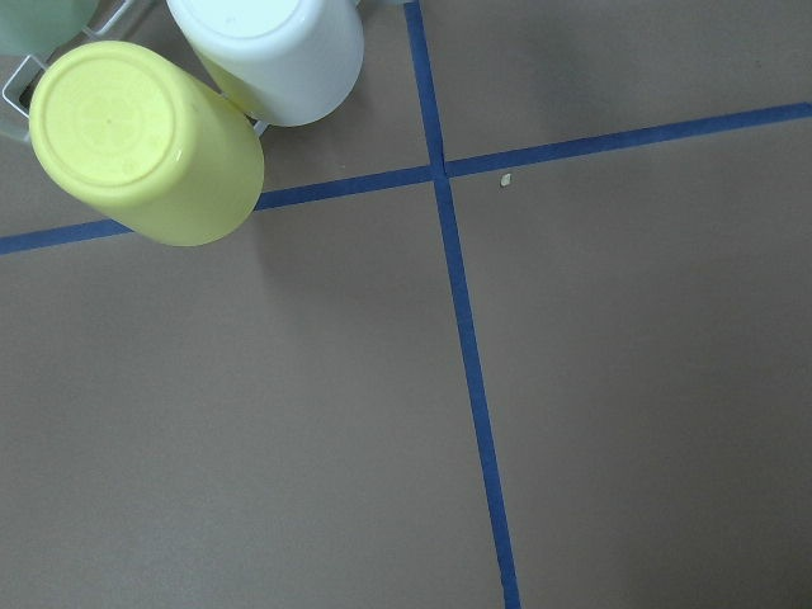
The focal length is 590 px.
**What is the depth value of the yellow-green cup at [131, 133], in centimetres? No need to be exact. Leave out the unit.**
20

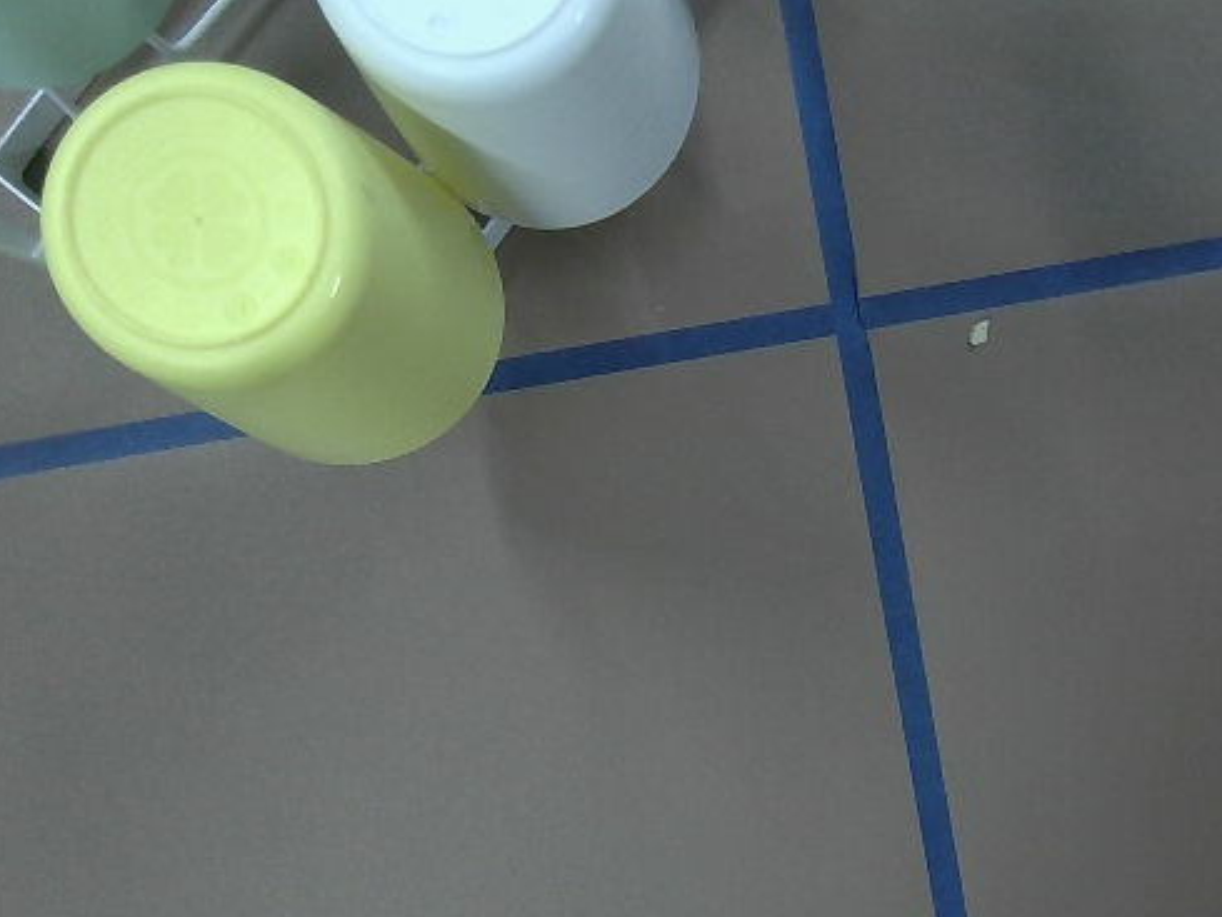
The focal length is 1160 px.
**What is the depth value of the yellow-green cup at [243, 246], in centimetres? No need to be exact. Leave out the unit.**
20

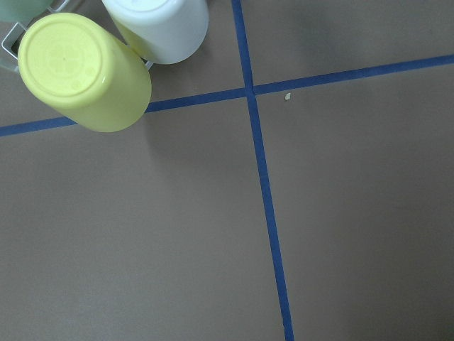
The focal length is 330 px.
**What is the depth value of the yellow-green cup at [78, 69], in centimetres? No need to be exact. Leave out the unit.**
20

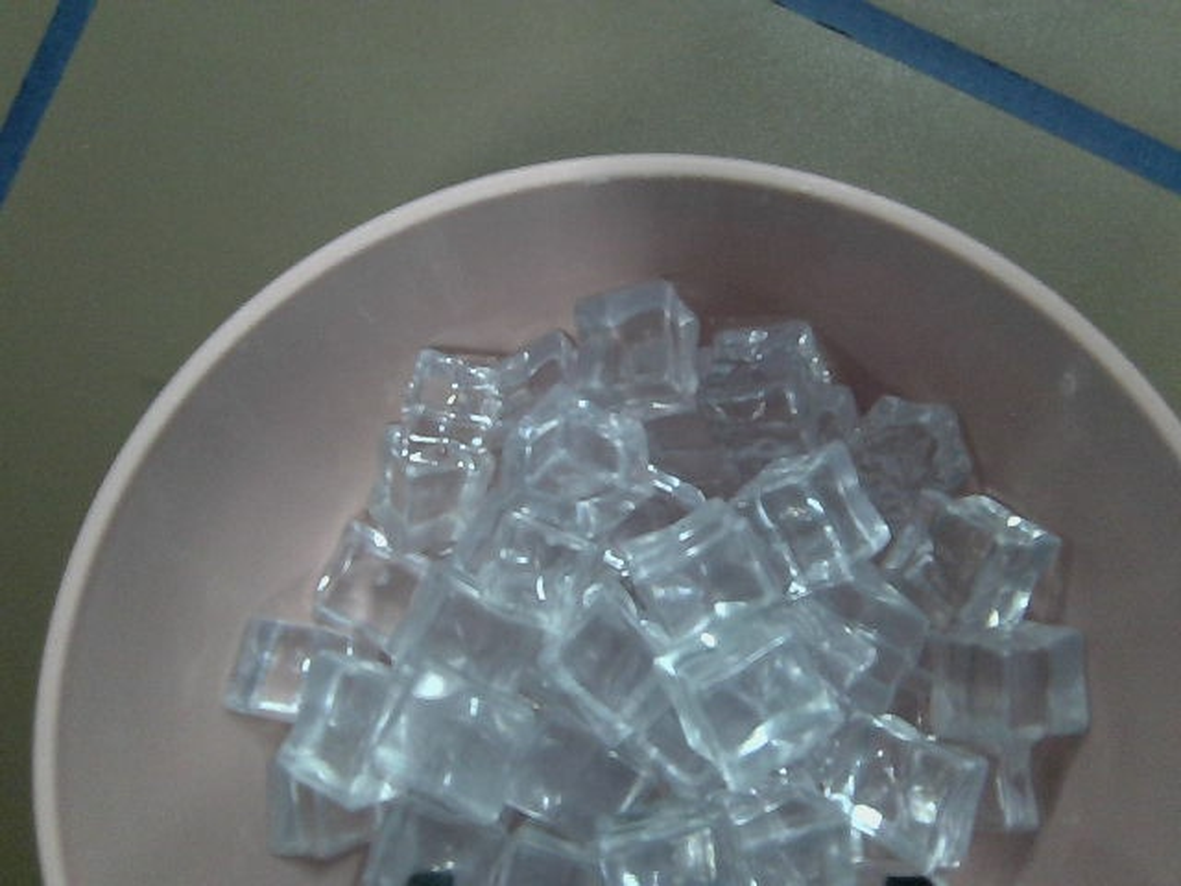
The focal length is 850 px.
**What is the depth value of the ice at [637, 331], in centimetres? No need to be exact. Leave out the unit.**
18

